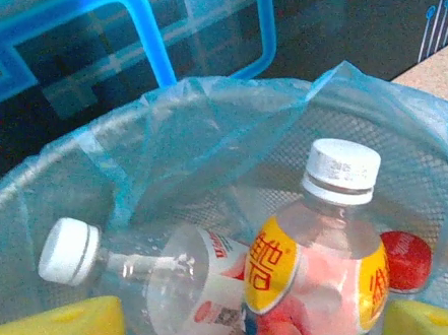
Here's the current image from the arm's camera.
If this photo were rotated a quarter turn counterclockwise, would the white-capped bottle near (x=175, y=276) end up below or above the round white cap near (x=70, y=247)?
Above

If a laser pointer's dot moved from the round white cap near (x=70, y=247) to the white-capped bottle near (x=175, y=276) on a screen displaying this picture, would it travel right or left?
Right

